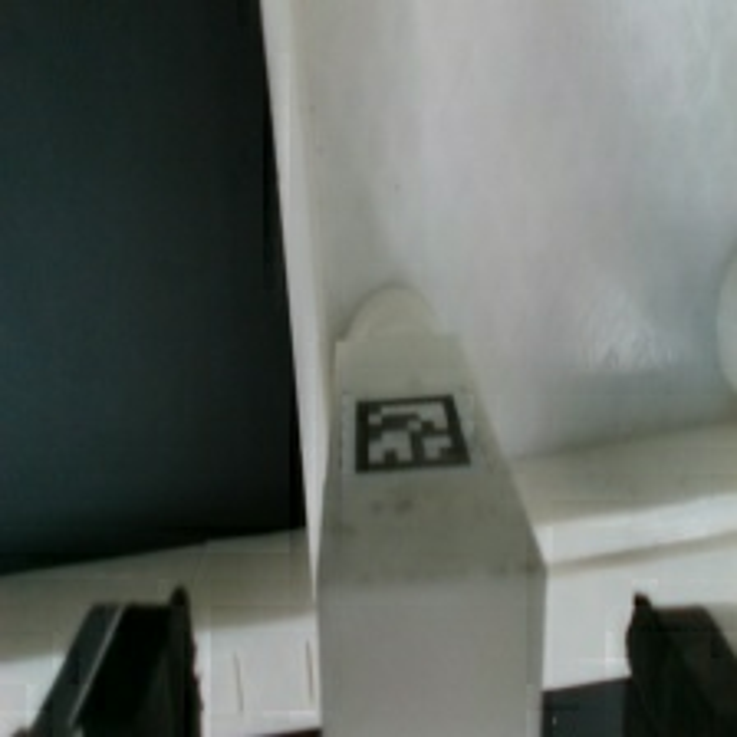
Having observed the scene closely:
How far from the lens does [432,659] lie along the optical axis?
0.073 metres

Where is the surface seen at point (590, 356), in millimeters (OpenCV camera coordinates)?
(66, -1, 160)

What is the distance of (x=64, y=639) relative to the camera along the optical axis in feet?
0.473

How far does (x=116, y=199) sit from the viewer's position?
148 millimetres

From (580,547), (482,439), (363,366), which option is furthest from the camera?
(580,547)

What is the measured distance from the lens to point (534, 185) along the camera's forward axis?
0.493 ft

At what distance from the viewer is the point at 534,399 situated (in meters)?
0.162

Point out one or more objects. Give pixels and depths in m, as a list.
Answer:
- slab (429, 531): 0.078 m

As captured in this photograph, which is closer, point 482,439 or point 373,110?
point 482,439

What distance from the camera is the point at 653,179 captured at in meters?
0.151

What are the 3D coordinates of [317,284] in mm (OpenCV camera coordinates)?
(-14, -11, 132)

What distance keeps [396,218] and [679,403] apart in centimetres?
9.5

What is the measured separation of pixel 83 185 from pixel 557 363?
0.142 metres

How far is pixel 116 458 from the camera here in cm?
16.2

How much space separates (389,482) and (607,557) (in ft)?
0.279

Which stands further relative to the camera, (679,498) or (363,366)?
(679,498)

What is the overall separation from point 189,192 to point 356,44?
0.174 feet

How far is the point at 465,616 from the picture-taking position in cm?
7.2
